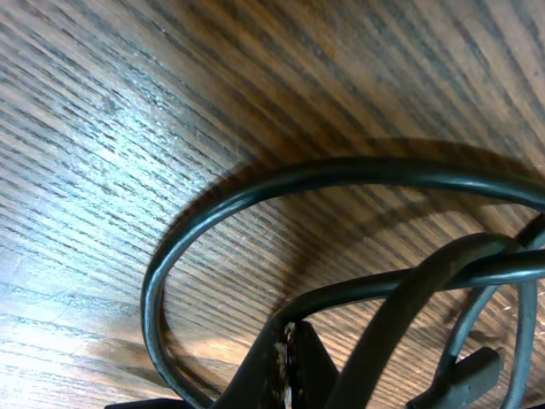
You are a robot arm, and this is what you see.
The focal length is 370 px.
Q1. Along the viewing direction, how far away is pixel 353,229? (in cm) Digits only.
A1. 8.1

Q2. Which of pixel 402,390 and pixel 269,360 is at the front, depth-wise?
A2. pixel 269,360

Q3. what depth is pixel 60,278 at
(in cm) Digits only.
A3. 9.3

